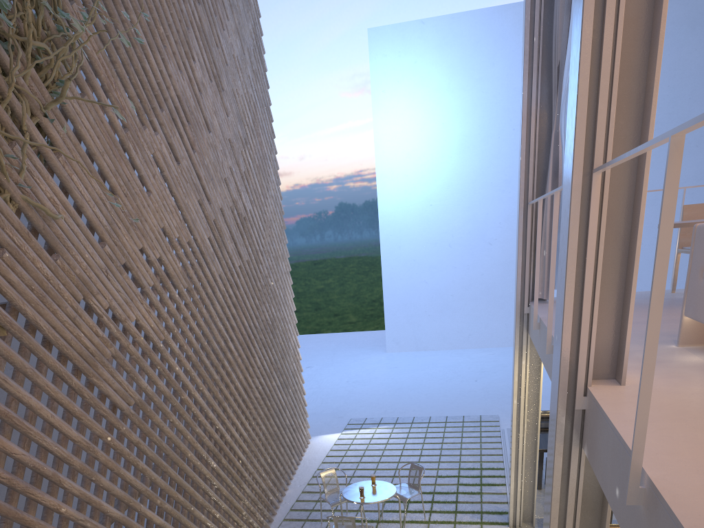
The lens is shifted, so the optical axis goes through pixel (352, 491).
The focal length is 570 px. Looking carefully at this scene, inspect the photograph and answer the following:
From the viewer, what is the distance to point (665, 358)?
1640mm

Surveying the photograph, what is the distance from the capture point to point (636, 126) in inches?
49.3

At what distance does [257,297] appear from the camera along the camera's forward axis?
12.9 feet

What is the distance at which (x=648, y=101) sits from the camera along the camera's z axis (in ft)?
3.94

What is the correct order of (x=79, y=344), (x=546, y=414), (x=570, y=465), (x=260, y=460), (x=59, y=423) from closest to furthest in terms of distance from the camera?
(x=570, y=465) < (x=59, y=423) < (x=79, y=344) < (x=260, y=460) < (x=546, y=414)

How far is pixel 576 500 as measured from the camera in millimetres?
1574

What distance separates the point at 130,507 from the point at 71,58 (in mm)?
1469

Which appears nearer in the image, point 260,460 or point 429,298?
point 260,460

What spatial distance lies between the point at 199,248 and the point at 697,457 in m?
2.64

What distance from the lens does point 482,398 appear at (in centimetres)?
652

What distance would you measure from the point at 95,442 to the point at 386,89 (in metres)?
8.34

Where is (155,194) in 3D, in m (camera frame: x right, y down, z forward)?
(-0.82, -1.24, 2.37)

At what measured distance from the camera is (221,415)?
10.1 ft

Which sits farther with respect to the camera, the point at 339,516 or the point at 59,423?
the point at 339,516

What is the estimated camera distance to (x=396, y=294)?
9.16 m

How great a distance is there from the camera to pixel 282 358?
462cm

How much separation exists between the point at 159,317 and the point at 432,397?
460 cm

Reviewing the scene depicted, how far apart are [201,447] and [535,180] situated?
215 centimetres

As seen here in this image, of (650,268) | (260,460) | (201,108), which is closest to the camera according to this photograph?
(201,108)

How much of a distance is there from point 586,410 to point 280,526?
277 cm

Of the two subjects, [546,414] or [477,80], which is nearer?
[546,414]

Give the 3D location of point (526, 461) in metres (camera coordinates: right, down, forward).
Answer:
(1.09, -0.19, 3.53)

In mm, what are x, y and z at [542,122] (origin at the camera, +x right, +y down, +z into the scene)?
(945, -1830, 2802)
